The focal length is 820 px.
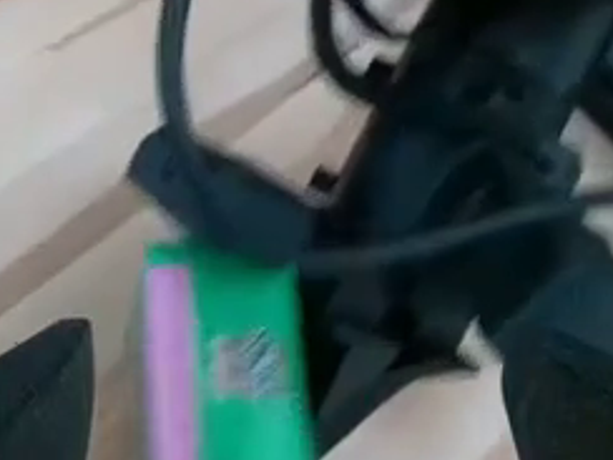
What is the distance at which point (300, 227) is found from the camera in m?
0.22

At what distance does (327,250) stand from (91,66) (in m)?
0.19

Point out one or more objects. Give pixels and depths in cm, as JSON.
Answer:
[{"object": "green cereal box", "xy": [229, 380], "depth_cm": 20.1}]

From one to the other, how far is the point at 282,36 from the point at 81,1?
0.10m

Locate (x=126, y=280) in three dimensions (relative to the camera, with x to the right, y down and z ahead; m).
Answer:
(-0.076, 0.021, 0.334)

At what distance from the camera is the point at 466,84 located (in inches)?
9.76

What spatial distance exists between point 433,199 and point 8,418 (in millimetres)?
187

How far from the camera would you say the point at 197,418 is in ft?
0.65

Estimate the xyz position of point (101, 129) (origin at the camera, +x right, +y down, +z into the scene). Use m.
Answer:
(-0.092, -0.045, 0.354)

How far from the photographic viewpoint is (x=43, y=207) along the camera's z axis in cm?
33.3

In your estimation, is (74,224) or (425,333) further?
(74,224)

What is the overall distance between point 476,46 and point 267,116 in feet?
0.51

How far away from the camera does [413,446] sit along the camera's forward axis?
362mm

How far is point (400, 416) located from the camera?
365 mm

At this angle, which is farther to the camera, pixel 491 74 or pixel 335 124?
pixel 335 124

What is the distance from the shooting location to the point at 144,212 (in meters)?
0.35

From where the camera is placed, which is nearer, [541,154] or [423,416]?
[541,154]

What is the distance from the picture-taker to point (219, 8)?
39.6 centimetres
